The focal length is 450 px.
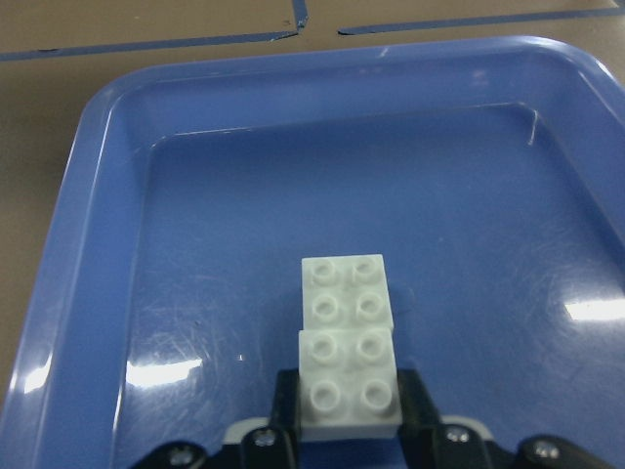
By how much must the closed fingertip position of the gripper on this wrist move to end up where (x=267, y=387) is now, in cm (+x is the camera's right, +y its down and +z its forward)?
(-2.9, -0.1, 0.7)

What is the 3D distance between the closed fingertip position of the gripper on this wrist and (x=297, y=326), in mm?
35

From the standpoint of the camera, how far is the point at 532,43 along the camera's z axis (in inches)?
9.68

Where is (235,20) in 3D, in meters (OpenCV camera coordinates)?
(-0.057, -0.156, 0.329)

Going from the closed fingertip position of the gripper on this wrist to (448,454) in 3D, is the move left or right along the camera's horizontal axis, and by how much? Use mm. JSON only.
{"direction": "right", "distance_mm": 19}

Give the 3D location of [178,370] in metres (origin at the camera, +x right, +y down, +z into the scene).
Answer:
(-0.052, 0.052, 0.172)

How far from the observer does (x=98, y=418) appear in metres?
0.15

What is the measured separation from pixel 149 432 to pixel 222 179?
12.2 centimetres

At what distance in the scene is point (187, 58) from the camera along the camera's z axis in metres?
0.30

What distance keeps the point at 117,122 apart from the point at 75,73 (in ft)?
0.35

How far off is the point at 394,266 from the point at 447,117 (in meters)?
0.11

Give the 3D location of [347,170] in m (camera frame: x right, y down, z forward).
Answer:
(0.017, -0.033, 0.234)

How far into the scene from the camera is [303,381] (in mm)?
146

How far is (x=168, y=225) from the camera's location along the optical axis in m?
0.21

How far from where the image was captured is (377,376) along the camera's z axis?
14.6 centimetres

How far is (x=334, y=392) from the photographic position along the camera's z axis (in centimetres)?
14.1

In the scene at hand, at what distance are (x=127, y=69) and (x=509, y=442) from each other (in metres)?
0.29

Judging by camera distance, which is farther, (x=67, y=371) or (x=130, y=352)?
(x=130, y=352)

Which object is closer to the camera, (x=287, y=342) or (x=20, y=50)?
(x=287, y=342)

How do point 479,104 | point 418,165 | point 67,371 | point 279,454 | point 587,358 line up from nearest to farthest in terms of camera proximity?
1. point 279,454
2. point 67,371
3. point 587,358
4. point 418,165
5. point 479,104

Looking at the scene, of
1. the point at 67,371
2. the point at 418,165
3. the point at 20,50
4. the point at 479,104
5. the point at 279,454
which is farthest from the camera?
the point at 20,50

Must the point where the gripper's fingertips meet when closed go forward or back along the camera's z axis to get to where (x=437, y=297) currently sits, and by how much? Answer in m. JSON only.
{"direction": "forward", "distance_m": 0.029}

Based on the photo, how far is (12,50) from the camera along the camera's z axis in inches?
12.24

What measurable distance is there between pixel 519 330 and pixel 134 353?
151 millimetres

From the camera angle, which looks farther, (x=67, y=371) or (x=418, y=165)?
(x=418, y=165)

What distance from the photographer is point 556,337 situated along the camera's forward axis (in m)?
0.18

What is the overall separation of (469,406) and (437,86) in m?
0.17
